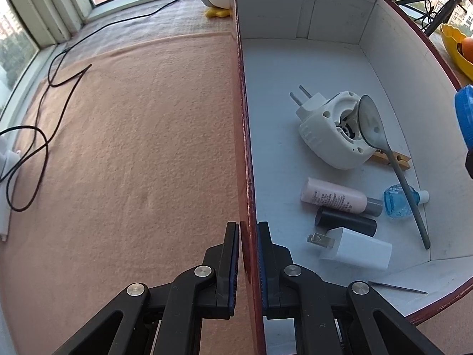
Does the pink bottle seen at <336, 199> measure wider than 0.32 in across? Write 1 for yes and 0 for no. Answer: 1
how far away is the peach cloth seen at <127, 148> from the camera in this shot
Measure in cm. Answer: The depth is 19.9 cm.
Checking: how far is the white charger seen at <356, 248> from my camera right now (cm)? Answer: I'd estimate 13.2 cm.
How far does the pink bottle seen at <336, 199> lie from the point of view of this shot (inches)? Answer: I'd estimate 6.3 in.
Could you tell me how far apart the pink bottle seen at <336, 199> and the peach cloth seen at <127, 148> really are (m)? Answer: Approximately 0.201 m.
